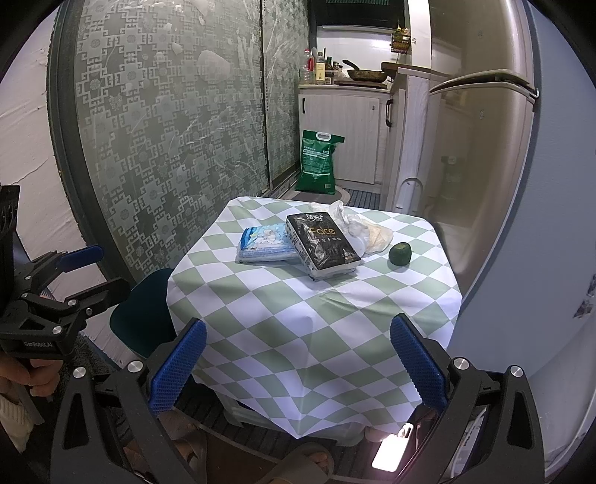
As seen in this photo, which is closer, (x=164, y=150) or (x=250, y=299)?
(x=250, y=299)

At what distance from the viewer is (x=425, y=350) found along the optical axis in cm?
7.7

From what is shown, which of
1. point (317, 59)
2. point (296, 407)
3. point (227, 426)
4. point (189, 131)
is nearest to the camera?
point (296, 407)

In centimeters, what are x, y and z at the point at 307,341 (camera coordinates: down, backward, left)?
(7.9, -18.9, -0.9)

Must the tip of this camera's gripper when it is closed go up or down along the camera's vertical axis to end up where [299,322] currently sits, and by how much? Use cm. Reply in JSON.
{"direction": "down", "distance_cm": 2.5}

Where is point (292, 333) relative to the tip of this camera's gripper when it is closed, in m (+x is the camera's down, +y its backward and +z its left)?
(0.037, -0.064, 0.005)

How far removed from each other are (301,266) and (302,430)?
0.187 meters

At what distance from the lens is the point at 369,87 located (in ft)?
3.592

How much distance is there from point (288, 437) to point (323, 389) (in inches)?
15.04

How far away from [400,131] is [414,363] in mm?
607

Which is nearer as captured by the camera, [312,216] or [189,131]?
[312,216]

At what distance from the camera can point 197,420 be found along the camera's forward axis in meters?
0.432

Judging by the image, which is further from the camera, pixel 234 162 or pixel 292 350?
pixel 234 162

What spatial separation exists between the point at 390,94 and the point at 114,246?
1.514 m

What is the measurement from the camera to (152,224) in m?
0.560

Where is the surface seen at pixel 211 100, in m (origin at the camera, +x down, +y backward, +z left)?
(-0.532, -0.637, 0.303)

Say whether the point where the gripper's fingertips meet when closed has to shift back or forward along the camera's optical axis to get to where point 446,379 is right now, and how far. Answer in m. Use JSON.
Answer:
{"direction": "back", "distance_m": 0.070}

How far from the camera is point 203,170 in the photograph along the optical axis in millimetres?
720

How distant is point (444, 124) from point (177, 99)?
68.6 cm

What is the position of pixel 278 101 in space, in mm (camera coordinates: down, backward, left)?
(-889, -1144, 116)

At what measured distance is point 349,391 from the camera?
20.1 cm

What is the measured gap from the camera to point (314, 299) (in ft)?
0.651

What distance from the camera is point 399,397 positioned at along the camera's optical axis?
0.661 ft

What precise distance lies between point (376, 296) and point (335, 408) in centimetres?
13.7

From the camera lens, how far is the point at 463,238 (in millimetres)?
202

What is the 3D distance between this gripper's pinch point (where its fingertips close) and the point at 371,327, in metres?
0.092

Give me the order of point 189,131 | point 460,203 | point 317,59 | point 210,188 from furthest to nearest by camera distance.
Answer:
point 317,59, point 210,188, point 189,131, point 460,203
